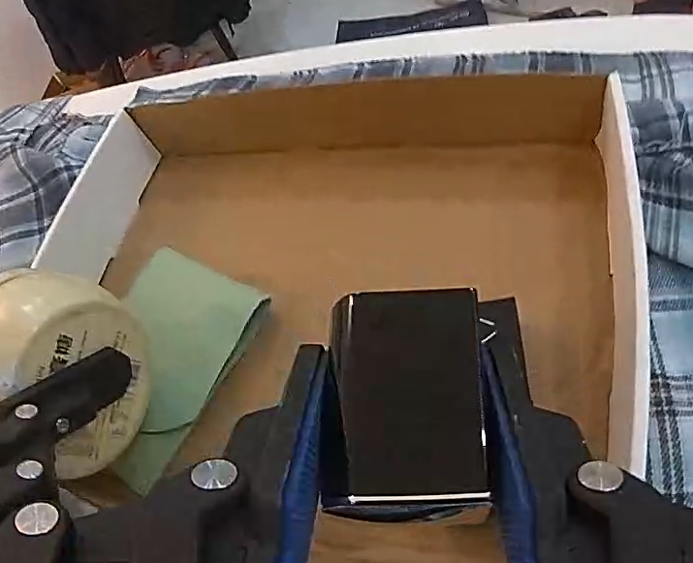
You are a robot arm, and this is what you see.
Query: quick check: the surface at (94, 177) or the box near (629, 242) closer to cam?
Result: the box near (629, 242)
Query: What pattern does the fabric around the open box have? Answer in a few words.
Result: A plaid pattern
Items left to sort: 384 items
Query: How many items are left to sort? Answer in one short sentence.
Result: There are 384 items left to sort.
Query: Compare the depth of the pouch near (193, 329) and the surface at (498, 66). Which is farther?
Result: the surface at (498, 66)
Query: Is distance camera to the point near (411, 397) smaller than 5.1 cm?
Result: no
Query: depth from camera for the surface at (151, 6)
Result: about 126.6 cm
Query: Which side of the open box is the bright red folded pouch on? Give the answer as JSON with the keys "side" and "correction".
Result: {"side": "left", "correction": "The folded pouch is light green, not bright red."}
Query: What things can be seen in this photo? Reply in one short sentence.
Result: There is a shallow open box, a glossy black block, a green pouch, a pale round container, some fabric and a gripper.
